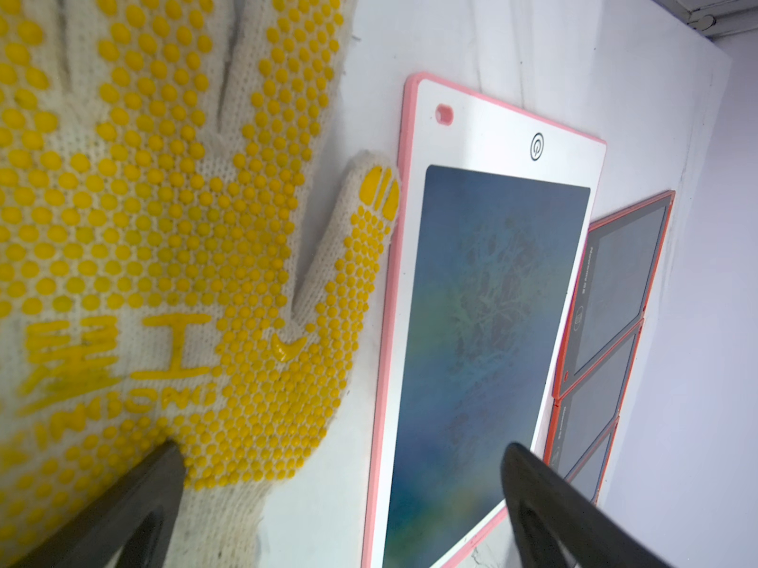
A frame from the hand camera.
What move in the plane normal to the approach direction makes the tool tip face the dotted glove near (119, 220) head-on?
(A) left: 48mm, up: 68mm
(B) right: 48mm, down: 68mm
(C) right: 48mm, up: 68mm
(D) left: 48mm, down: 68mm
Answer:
(A)
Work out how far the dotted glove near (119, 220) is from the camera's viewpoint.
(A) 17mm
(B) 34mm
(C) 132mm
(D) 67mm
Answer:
(D)
